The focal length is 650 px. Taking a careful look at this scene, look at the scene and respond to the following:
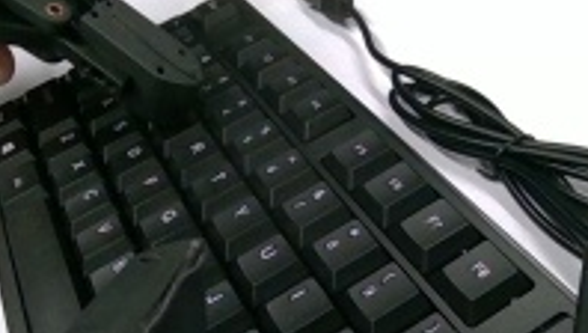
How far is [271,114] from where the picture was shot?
224 millimetres

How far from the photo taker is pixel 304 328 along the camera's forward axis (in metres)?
0.154

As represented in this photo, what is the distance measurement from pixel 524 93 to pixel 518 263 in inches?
3.73

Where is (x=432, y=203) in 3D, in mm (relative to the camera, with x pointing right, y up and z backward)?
(37, -10, -171)

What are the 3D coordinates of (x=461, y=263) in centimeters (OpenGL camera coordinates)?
(4.1, -2.4, -15.4)

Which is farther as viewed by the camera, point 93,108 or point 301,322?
point 93,108

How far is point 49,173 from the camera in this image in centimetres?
23.3

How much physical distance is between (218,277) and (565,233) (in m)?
0.097

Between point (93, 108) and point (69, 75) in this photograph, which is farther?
point (69, 75)

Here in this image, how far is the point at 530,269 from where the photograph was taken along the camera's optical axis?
0.152 metres

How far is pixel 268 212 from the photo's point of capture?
0.193 metres

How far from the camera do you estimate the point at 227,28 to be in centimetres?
27.6

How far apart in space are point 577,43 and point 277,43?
11.3 cm

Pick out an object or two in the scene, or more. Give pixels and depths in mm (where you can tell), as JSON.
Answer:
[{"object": "keyboard", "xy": [292, 266], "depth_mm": 169}, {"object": "cable", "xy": [544, 176]}]

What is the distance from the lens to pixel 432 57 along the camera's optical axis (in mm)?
259

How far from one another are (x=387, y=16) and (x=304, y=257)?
5.82 inches

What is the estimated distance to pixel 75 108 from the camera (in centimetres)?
26.2

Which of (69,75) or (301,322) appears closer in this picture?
(301,322)
